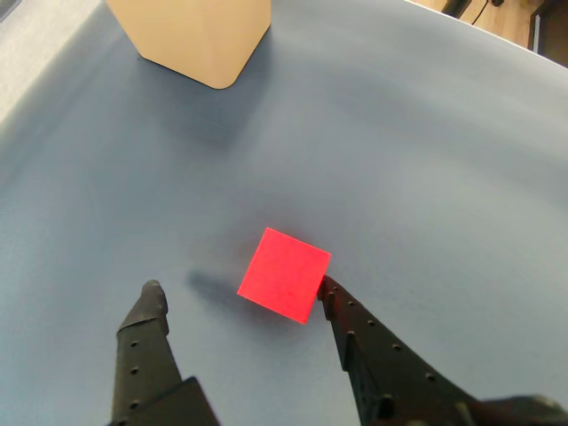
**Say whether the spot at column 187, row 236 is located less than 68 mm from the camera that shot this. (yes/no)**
No.

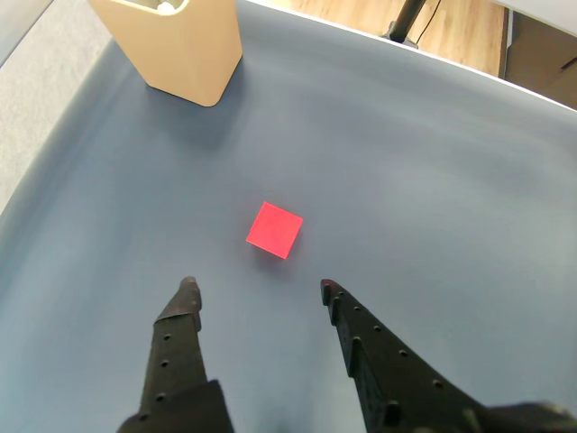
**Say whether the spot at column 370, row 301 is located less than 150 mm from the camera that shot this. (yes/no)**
No.

